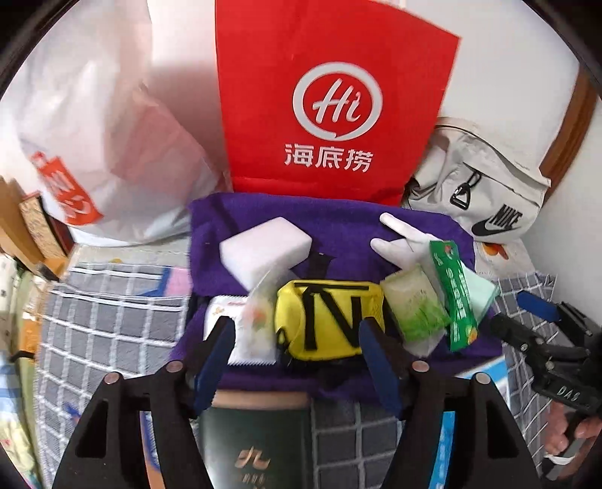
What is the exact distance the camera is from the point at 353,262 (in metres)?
0.264

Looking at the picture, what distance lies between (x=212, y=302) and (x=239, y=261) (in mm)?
46

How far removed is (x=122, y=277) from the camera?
0.731ft

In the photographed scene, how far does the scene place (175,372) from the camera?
0.225 ft

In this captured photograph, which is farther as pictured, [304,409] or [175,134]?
[175,134]

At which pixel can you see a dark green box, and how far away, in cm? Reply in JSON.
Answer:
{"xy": [255, 444], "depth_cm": 11.2}

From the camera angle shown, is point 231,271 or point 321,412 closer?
point 321,412

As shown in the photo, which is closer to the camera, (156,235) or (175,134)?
(175,134)

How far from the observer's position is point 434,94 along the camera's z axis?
0.516 feet

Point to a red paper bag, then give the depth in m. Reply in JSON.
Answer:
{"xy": [331, 94], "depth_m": 0.171}

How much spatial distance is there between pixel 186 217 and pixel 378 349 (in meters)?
0.240

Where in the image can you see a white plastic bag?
(94, 132)

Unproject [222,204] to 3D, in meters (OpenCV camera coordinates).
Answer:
(-0.087, -0.066, 0.253)

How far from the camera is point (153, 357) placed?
0.605 feet

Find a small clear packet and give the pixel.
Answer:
[255,320]

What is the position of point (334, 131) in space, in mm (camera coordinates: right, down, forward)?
(37, -131, 205)

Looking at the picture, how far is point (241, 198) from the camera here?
0.261 metres

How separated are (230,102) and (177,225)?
147 millimetres

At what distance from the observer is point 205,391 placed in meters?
0.071

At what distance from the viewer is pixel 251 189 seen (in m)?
0.274

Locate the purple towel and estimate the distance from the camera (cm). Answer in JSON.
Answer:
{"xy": [338, 226], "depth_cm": 28.2}

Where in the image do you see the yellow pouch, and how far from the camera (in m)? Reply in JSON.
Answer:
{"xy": [326, 320], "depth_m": 0.203}

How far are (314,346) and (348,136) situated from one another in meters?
0.206
